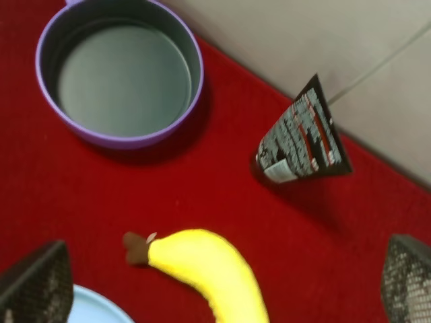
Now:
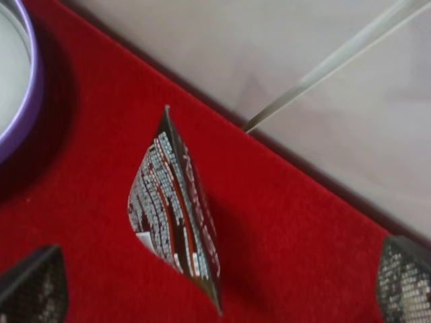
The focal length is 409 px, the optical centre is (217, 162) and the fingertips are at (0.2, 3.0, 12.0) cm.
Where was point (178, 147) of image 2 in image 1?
[321, 95]
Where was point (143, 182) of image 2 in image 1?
[285, 126]
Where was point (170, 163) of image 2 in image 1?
[314, 106]
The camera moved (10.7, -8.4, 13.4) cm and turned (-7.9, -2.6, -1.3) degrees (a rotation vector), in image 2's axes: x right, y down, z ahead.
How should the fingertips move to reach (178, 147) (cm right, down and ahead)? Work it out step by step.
In image 1: (321, 95)
Lens distortion: small
With the camera's turn undone = (321, 95) rotated by (7.9, 2.6, 1.3) degrees = (347, 37)
Disparity in x = 347 − 178 = 169 px
Pixels from centre = 347 − 217 = 130 px
Depth = (focal length × move right − pixels from centre × move ahead) / disparity = (409 × 10.7 − 130 × 13.4) / 169 = (4376.3 − 1742) / 169 = 2634.3 / 169 = 15.6 cm
Right of the camera = (x − centre x) × depth / focal length = (178 − 217) × 15.6 / 409 = -1.5 cm
Down from the camera = (y − centre y) × depth / focal length = (147 − 162) × 15.6 / 409 = -0.6 cm
From the fingertips = (right, down, depth) − fingertips = (-1.5, -0.6, 15.6) − (0.2, 3.0, 12.0) = (-1.7, -3.6, 3.6) cm
If I closed now, would that point be between the fingertips? no
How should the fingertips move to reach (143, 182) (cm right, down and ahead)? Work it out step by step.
In image 1: (285, 126)
Lens distortion: small
With the camera's turn undone = (285, 126) rotated by (7.9, 2.6, 1.3) degrees = (307, 69)
Disparity in x = 307 − 143 = 164 px
Pixels from centre = 307 − 217 = 90 px
Depth = (focal length × move right − pixels from centre × move ahead) / disparity = (409 × 10.7 − 90 × 13.4) / 164 = (4376.3 − 1206) / 164 = 3170.3 / 164 = 19.3 cm
Right of the camera = (x − centre x) × depth / focal length = (143 − 217) × 19.3 / 409 = -3.5 cm
Down from the camera = (y − centre y) × depth / focal length = (182 − 162) × 19.3 / 409 = 0.9 cm
From the fingertips = (right, down, depth) − fingertips = (-3.5, 0.9, 19.3) − (0.2, 3.0, 12.0) = (-3.7, -2.1, 7.3) cm
If I closed now, would that point be between the fingertips? no
